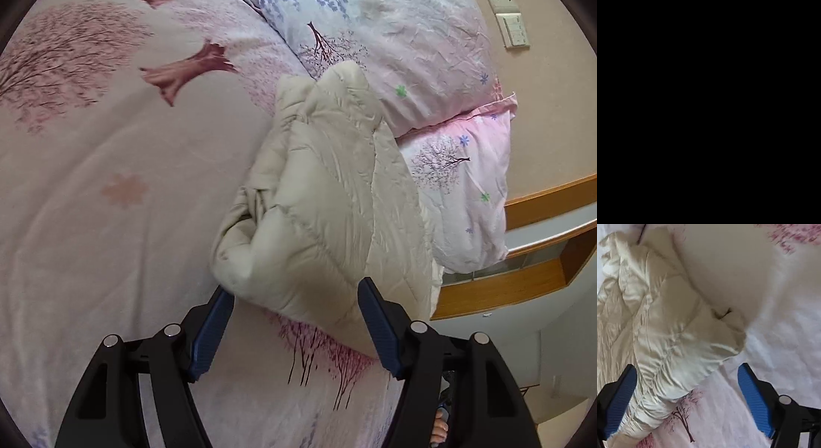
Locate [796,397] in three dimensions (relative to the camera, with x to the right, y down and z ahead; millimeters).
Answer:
(63, 43, 103)

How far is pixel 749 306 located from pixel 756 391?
0.071 metres

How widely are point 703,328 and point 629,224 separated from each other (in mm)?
302

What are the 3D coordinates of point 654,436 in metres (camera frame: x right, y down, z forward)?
(-0.084, 0.170, 0.238)

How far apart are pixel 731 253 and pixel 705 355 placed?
97 mm

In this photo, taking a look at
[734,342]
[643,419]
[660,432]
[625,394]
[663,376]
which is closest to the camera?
[625,394]

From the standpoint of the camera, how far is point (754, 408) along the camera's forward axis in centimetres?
8.7

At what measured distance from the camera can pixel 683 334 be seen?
13.1cm

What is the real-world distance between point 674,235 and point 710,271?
111 mm

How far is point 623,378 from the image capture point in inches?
3.56

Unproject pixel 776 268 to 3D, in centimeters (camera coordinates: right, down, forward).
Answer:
(5.4, -5.1, 11.7)

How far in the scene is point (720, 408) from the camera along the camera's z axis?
15.0 centimetres

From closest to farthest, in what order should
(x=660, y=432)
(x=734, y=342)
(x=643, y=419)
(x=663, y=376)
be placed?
(x=734, y=342), (x=663, y=376), (x=643, y=419), (x=660, y=432)

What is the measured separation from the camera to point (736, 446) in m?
0.134

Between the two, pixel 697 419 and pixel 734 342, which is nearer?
pixel 734 342

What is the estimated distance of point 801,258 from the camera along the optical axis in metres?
0.102

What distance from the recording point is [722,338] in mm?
123

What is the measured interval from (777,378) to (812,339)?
37mm

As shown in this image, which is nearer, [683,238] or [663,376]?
[663,376]

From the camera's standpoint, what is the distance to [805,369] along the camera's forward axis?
101 mm

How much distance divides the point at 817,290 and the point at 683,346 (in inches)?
4.26

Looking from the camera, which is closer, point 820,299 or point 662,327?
point 820,299

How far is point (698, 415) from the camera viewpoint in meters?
0.170
